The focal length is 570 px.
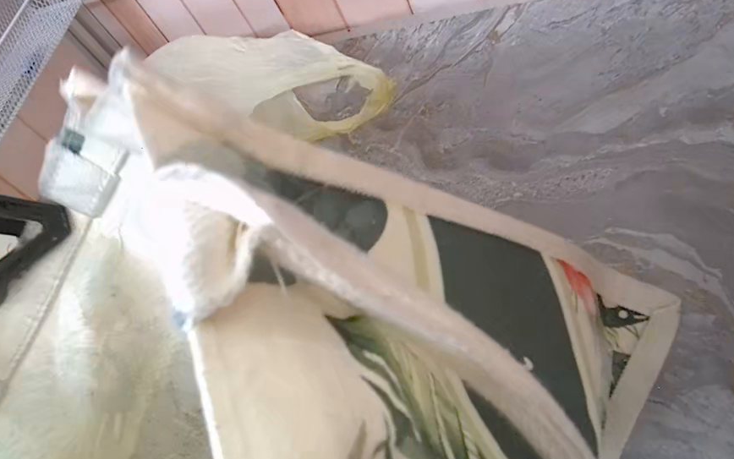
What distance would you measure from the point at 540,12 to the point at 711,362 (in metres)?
0.269

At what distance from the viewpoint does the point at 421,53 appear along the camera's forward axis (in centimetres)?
50.4

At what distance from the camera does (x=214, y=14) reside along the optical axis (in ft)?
2.135

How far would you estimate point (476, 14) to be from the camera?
19.63 inches

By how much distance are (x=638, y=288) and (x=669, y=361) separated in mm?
35

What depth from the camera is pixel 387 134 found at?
0.473 metres

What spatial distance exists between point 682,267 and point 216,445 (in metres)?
0.306

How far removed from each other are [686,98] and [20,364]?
1.256ft

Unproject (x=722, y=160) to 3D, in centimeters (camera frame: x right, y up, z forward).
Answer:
(18.1, 3.1, 34.9)

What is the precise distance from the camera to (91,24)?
2.372 ft

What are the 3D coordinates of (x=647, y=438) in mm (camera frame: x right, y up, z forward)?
(128, -94, 289)

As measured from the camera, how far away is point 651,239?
1.119 feet

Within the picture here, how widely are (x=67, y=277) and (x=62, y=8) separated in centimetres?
46.7

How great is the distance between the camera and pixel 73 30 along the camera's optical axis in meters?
0.696

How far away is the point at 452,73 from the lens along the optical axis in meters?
0.477

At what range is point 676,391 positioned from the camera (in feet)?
0.970

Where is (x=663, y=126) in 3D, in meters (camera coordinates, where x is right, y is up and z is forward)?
(0.163, 0.052, 0.375)

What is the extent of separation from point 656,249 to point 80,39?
26.87 inches
